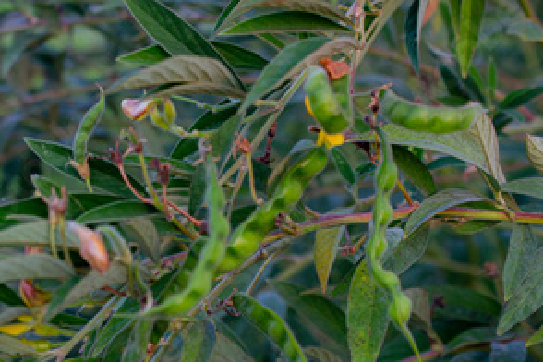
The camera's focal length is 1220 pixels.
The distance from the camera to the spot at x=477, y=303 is 636mm.
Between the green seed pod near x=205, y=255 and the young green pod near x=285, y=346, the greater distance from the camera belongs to the young green pod.
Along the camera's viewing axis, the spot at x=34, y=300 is 447mm out.
